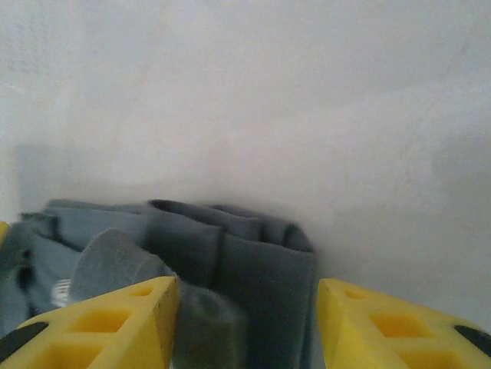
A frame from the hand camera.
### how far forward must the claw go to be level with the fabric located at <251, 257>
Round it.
~2 inches.

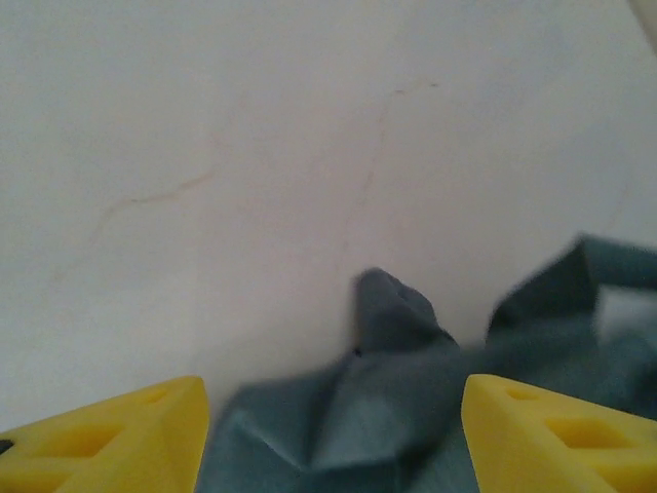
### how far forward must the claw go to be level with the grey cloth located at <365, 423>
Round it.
~3 inches.

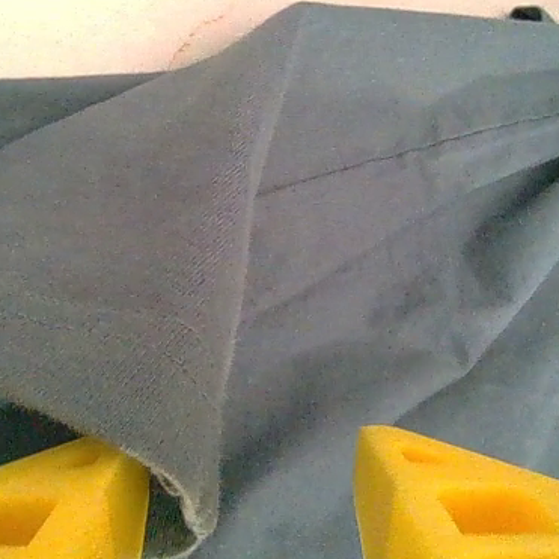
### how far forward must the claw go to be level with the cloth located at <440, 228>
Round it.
~5 inches.

